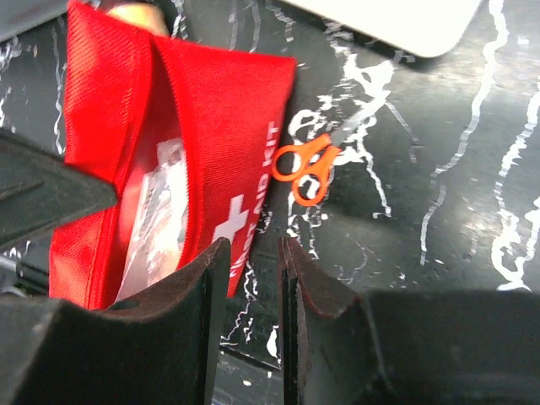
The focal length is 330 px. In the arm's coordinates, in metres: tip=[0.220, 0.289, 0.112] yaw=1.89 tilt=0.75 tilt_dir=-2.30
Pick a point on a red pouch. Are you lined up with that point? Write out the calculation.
Red pouch: pixel (141, 89)
Spot straight below the gripper: (311, 199)
Error right in the image ≈ -0.043 m
Error up in the image ≈ 0.066 m
Image right, in the arm's axes = (cos(yaw), sin(yaw)) = (cos(1.89), sin(1.89)) = (-0.314, 0.949)
Image up, in the arm's axes = (-sin(yaw), cos(yaw)) = (-0.949, -0.314)
Move = error right * image right + error up * image up = -0.043 * (-0.314, 0.949) + 0.066 * (-0.949, -0.314) = (-0.049, -0.062) m
New position = tip + move = (0.220, 0.289) + (-0.049, -0.062) = (0.171, 0.227) m
Length of the move = sqrt((-0.049)^2 + (-0.062)^2) = 0.079 m
Lined up (within 0.02 m)? 0.079 >= 0.02, so no
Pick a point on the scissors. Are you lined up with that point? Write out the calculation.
Scissors: pixel (331, 141)
Spot straight below the gripper: (311, 199)
Error right in the image ≈ 0.011 m
Error up in the image ≈ 0.040 m
Image right, in the arm's axes = (cos(yaw), sin(yaw)) = (cos(1.89), sin(1.89)) = (-0.314, 0.949)
Image up, in the arm's axes = (-sin(yaw), cos(yaw)) = (-0.949, -0.314)
Move = error right * image right + error up * image up = 0.011 * (-0.314, 0.949) + 0.040 * (-0.949, -0.314) = (-0.041, -0.002) m
New position = tip + move = (0.220, 0.289) + (-0.041, -0.002) = (0.179, 0.287) m
Length of the move = sqrt((-0.041)^2 + (-0.002)^2) = 0.041 m
Lined up (within 0.02 m)? 0.041 >= 0.02, so no
